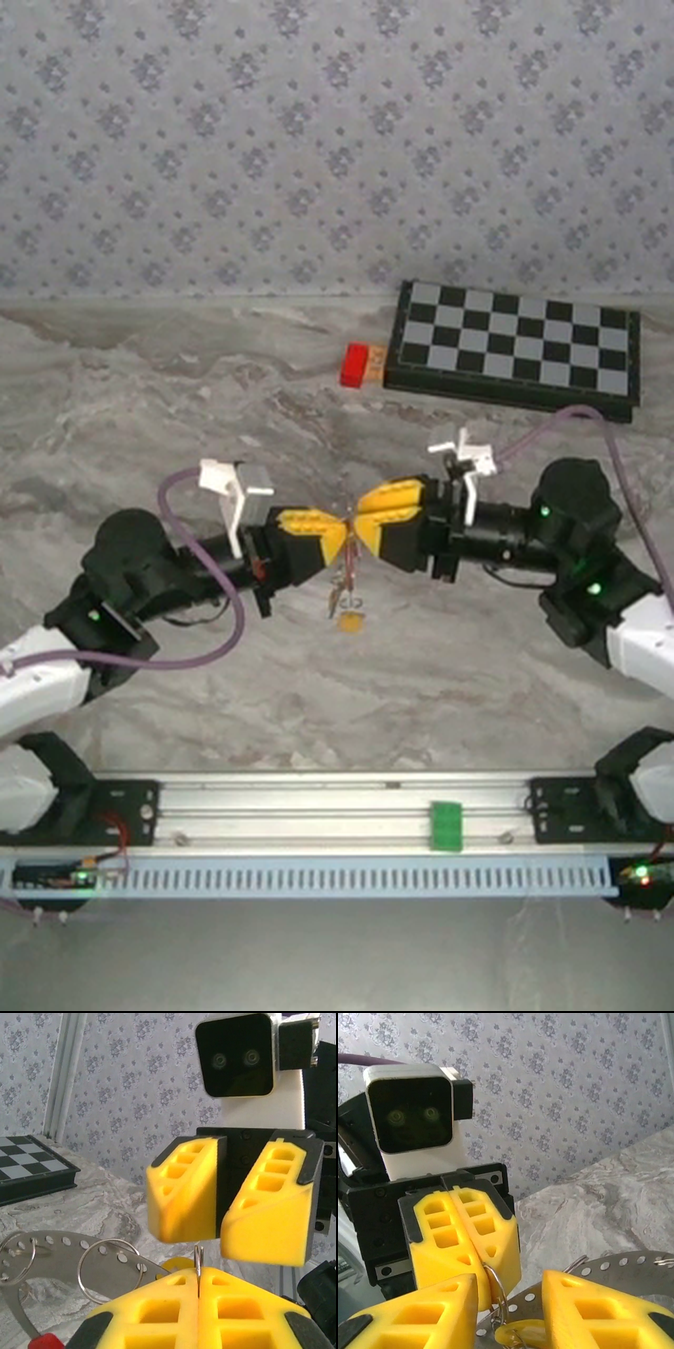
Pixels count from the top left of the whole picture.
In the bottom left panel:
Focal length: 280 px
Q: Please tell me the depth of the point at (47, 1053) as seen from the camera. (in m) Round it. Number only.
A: 0.74
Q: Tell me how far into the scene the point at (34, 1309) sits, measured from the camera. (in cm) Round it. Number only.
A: 35
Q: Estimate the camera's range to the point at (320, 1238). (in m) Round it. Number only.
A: 0.66
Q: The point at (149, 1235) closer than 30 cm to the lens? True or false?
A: false
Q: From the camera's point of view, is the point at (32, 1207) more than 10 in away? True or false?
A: true
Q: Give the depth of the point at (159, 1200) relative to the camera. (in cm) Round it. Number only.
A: 11
